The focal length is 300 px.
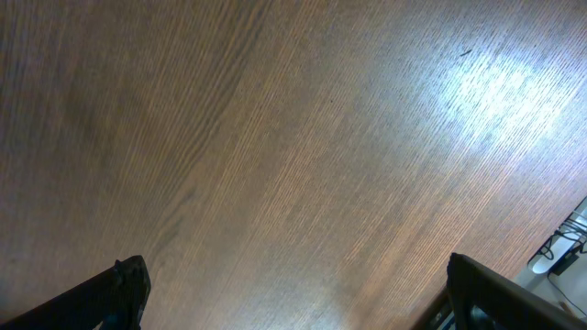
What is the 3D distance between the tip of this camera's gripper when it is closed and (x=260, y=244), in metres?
0.24

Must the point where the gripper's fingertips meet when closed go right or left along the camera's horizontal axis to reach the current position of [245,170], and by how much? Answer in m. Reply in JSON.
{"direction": "left", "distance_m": 0.045}

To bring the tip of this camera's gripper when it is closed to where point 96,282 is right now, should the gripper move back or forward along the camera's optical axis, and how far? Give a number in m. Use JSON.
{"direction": "back", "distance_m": 0.020}

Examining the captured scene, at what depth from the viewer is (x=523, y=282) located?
0.35 m

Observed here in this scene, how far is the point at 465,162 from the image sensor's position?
0.29m

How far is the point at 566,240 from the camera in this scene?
32.3 cm

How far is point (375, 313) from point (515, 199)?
203 mm

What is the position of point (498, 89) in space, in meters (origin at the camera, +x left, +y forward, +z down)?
(-0.191, 0.271, -0.068)

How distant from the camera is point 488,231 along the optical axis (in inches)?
12.70

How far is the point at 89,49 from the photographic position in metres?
0.25

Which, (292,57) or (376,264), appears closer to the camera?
(292,57)

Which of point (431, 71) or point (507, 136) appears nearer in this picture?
point (431, 71)

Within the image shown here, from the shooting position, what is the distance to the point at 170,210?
308mm

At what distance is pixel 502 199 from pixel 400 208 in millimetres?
107

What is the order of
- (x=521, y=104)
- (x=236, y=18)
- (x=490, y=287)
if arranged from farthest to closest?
(x=521, y=104) > (x=236, y=18) > (x=490, y=287)

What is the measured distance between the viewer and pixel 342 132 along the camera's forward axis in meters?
0.28

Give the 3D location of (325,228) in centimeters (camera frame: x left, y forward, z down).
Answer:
(-3.7, 31.8, 6.9)

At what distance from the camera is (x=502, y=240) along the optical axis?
327mm

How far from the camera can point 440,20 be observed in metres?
0.25

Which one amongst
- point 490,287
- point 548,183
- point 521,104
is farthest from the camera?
point 548,183

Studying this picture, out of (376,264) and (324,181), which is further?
(376,264)

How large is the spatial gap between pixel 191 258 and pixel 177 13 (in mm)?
244

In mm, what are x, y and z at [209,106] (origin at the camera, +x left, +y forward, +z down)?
(74, 272, -52)

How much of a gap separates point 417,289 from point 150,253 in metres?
0.31

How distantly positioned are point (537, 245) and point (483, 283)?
34.8 centimetres

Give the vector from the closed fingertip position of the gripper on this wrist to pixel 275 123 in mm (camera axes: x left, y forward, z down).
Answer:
(14, 184, -73)

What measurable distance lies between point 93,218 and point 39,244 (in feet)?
0.24
